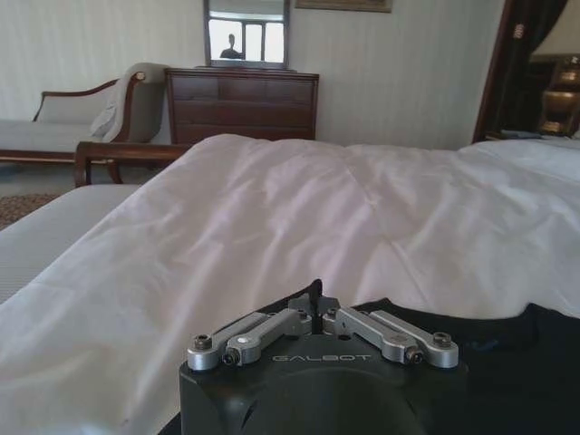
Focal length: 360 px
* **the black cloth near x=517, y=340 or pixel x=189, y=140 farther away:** pixel x=189, y=140
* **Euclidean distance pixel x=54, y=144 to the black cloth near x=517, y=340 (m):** 3.0
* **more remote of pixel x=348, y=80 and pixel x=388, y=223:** pixel x=348, y=80
